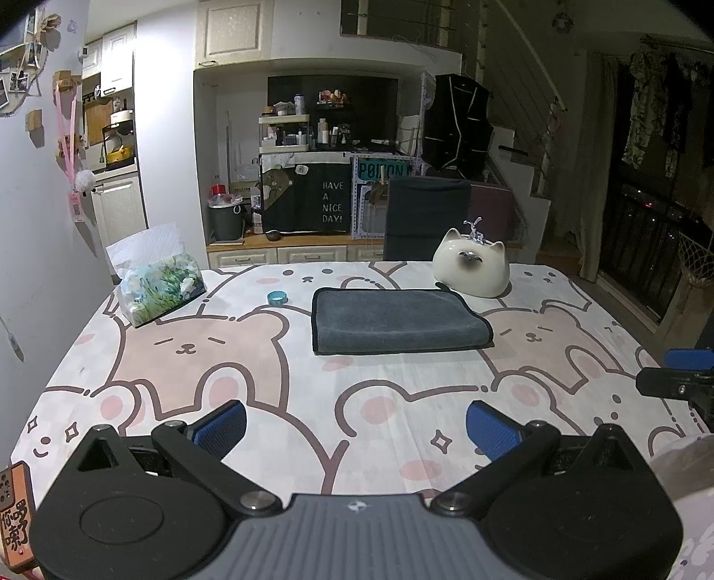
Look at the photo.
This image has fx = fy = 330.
> Depth ordering question: the tissue pack located at 155,280 in front of the white ceramic cat located at 471,269 relative to the camera?
Yes
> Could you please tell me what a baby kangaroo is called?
A joey
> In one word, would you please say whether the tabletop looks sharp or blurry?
Sharp
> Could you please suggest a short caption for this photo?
Robot gripper facing a cartoon-patterned table
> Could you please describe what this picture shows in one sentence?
A dark gripper faces a table with a cartoon bear cloth, holding a folded dark grey cloth, a tissue pack, a small blue round item and a white cat-shaped container, with shelves and a staircase behind.
> What's the range from the camera to the table located at 313,383 in inches? Tell me briefly.
Somewhere near 18 in.
